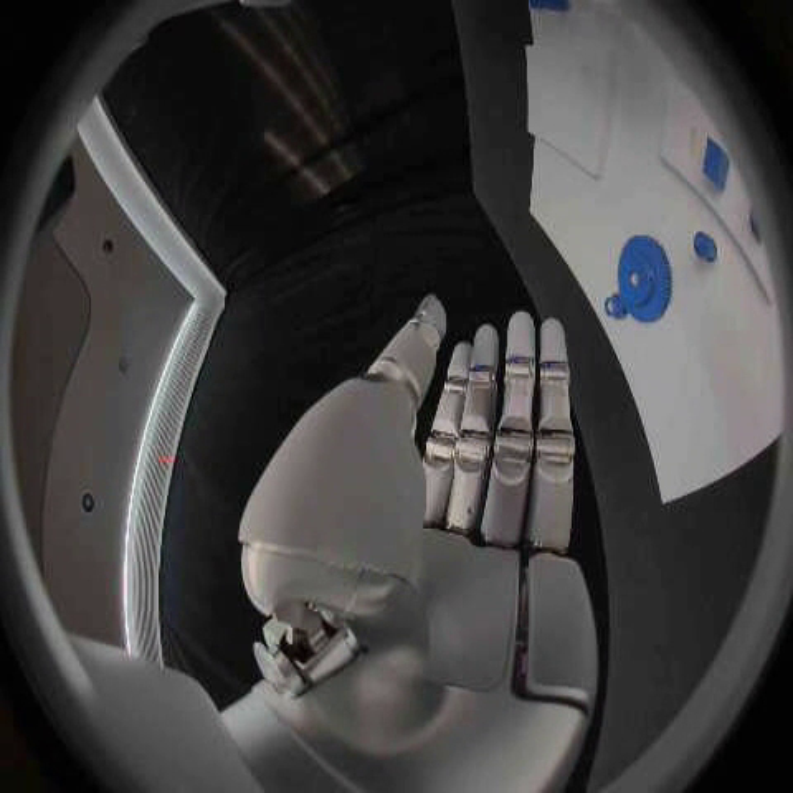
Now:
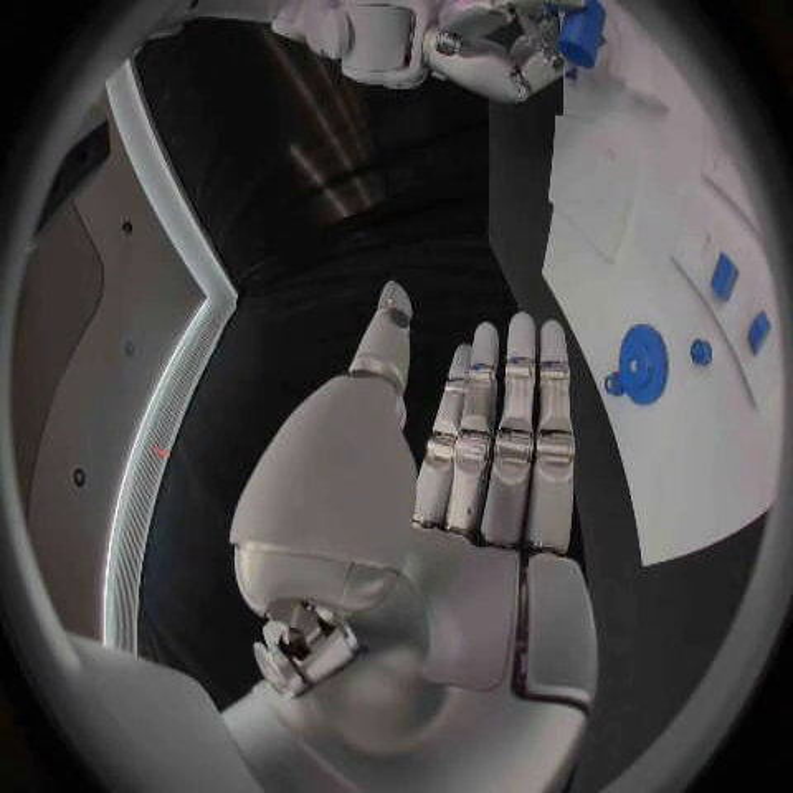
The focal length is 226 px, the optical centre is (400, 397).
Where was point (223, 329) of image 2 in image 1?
[214, 328]
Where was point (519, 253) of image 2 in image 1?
[505, 197]
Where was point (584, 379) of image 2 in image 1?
[582, 313]
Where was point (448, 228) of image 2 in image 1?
[432, 190]
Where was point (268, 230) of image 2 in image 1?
[249, 221]
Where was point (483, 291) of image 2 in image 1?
[472, 248]
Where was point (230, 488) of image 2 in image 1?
[235, 483]
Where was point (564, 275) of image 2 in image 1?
[551, 207]
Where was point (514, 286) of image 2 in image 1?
[503, 233]
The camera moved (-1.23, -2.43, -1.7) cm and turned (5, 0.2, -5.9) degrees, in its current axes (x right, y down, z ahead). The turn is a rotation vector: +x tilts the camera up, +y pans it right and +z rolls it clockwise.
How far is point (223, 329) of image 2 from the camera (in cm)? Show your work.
In image 1: (214, 328)
Lens distortion: too large to triangulate
Depth: about 146.5 cm
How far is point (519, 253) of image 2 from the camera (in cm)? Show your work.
In image 1: (505, 197)
Lens distortion: too large to triangulate
Depth: about 42.3 cm
